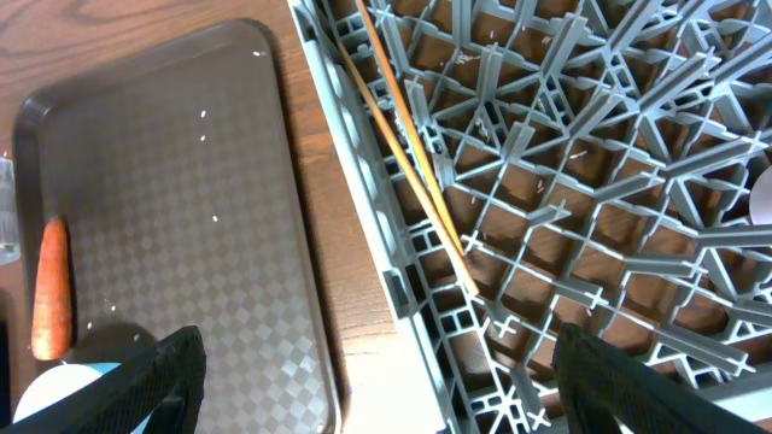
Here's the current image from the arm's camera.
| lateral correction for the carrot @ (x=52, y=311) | Left. |
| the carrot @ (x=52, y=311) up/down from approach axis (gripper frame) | Down by 16.6 centimetres. |
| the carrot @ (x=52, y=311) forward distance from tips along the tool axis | 22.4 centimetres. |
